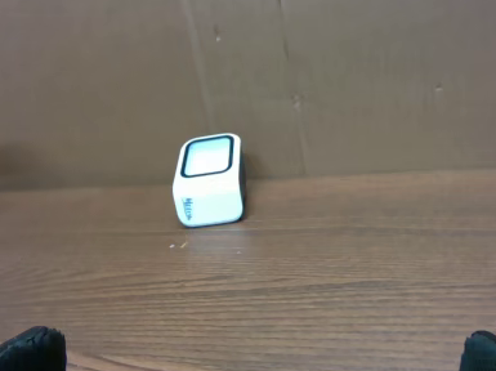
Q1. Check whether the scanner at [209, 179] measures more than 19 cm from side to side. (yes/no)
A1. No.

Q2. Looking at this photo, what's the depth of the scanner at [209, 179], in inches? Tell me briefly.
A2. The depth of the scanner at [209, 179] is 21.4 in.

